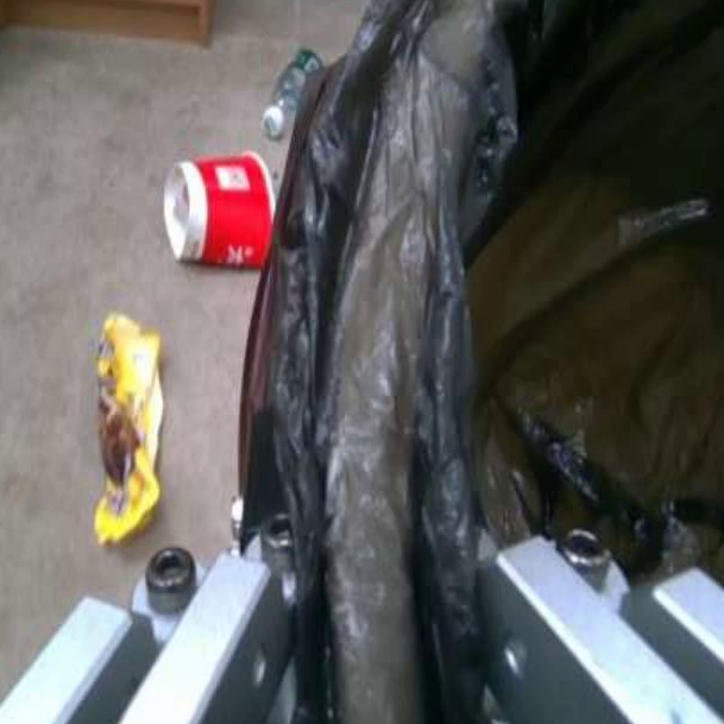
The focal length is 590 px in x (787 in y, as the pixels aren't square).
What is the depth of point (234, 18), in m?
1.10
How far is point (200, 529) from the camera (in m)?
0.50
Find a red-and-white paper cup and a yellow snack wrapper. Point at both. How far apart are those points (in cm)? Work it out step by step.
Red-and-white paper cup: at (218, 199), depth ≈ 66.2 cm
Yellow snack wrapper: at (131, 404), depth ≈ 53.0 cm
Offset in the image plane ≈ 18.2 cm
Depth offset = 66.2 − 53.0 = 13.2 cm
Straight-line distance = √(offset in the image plane² + depth offset²) = √(18.2² + 13.2²) = 22.5 cm
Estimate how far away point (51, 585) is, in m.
0.45
